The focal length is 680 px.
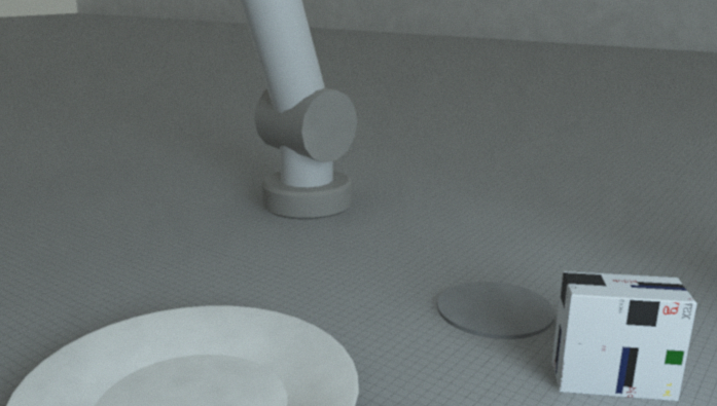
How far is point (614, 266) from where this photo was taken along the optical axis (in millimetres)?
705

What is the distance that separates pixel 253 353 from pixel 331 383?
0.08 m

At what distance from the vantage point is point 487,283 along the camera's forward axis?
656 mm

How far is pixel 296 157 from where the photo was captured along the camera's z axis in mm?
830

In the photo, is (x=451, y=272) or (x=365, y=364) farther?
(x=451, y=272)

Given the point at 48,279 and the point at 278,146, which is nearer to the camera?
the point at 48,279

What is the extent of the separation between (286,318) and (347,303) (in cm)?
8.4

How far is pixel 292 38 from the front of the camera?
0.77 metres

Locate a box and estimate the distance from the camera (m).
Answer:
[622,335], 0.473 m

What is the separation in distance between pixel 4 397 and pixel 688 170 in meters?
0.97

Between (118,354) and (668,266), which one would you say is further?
(668,266)

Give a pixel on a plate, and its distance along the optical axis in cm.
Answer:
(186, 390), 48.5 cm

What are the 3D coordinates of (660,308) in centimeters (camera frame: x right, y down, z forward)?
(20.5, 7.2, 46.3)

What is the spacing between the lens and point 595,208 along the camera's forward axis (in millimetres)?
880

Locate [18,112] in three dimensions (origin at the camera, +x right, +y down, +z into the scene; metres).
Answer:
(-0.729, -0.194, 1.450)

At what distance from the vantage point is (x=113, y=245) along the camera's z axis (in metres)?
0.75

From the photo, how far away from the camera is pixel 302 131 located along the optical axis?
788 mm

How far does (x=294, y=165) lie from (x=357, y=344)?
332mm

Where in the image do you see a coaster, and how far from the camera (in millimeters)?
(496, 309), 605 millimeters

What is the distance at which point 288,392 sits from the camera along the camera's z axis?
1.584 feet
